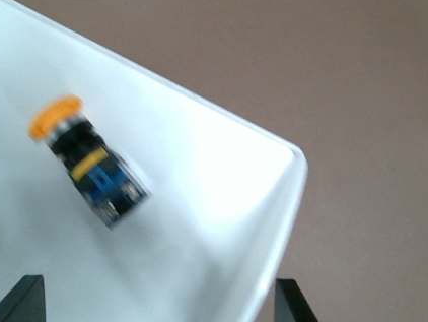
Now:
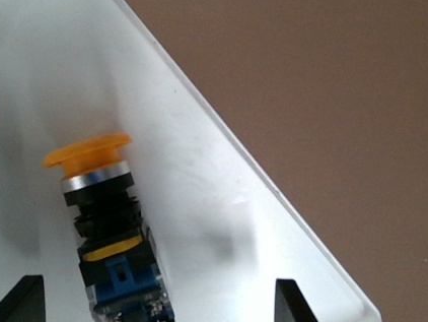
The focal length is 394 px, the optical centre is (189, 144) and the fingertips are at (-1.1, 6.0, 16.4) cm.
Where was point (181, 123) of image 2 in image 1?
[114, 79]
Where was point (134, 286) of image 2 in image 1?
[112, 184]
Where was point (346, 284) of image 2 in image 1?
[273, 141]
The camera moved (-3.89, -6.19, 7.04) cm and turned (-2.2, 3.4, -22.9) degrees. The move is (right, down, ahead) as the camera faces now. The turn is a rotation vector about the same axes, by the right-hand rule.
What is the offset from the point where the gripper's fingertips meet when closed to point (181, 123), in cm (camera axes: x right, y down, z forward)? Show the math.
In image 1: (114, 79)
Lens distortion: small
Corrected for the turn = (114, 79) rotated by (2.2, -3.4, 22.9) degrees = (124, 34)
Shift in y = 34 - 123 = -89 px
Pixels from centre = 34 - 144 = -110 px
Depth = (focal length * move down - pixels from centre * move ahead) / shift = (394 * (-6.19) - (-110) * 7.04) / (-89) = (-2438.86 - (-774.4)) / (-89) = -1664.46 / (-89) = 18.7 cm
Right of the camera = (x - centre x) * depth / focal length = (181 - 189) * 18.7 / 394 = -0.4 cm
Down from the camera = (y - centre y) * depth / focal length = (123 - 144) * 18.7 / 394 = -1.0 cm
Offset = (right, down, depth) - fingertips = (-0.4, -1.0, 18.7) - (-1.1, 6.0, 16.4) = (0.7, -7.0, 2.3) cm
Between the fingers? no
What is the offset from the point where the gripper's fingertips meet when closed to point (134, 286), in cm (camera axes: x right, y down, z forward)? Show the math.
In image 1: (112, 184)
Lens distortion: small
Corrected for the turn = (112, 184) rotated by (2.2, -3.4, 22.9) degrees = (81, 131)
Shift in y = 131 - 286 = -155 px
Pixels from centre = 131 - 144 = -13 px
Depth = (focal length * move down - pixels from centre * move ahead) / shift = (394 * (-6.19) - (-13) * 7.04) / (-155) = (-2438.86 - (-91.52)) / (-155) = -2347.34 / (-155) = 15.1 cm
Right of the camera = (x - centre x) * depth / focal length = (134 - 189) * 15.1 / 394 = -2.1 cm
Down from the camera = (y - centre y) * depth / focal length = (286 - 144) * 15.1 / 394 = 5.4 cm
Offset = (right, down, depth) - fingertips = (-2.1, 5.4, 15.1) - (-1.1, 6.0, 16.4) = (-1.0, -0.6, -1.3) cm
Between the fingers? yes
